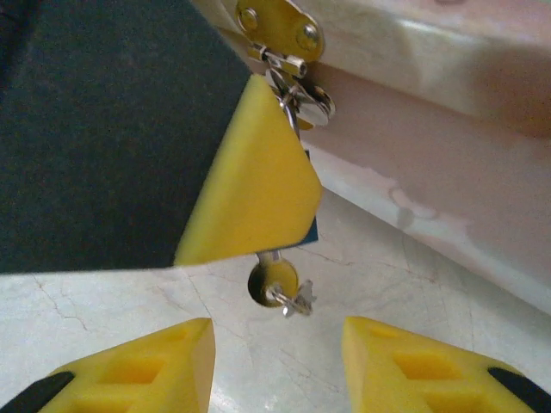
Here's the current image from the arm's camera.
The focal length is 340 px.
Q1. Name the object, the hasp located at <274, 23> or the blue padlock located at <312, 228>, that is closer to the gripper's fingertips.
A1. the blue padlock

Q2. What camera-frame translation would place the hasp located at <274, 23> exactly where the key located at <277, 282> is (left/right, up/down, forward/back)? (Unit: millimetres)
A2. right by 1 mm / down by 58 mm / forward by 21 mm

